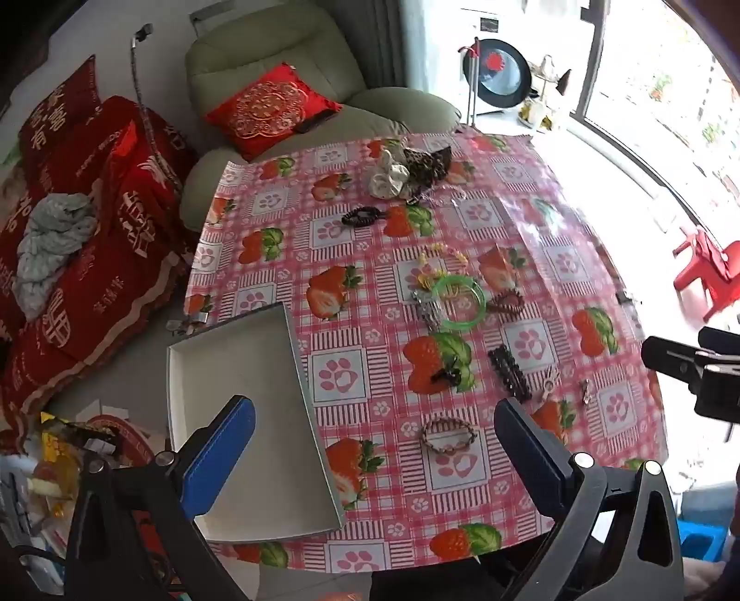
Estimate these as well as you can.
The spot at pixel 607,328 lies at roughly 33.5 cm from the camera.
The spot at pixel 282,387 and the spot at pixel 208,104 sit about 121.9 cm from each other.
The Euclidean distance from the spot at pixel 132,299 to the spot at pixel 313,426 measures 112.6 cm.
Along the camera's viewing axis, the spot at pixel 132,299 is 88.0 cm out.
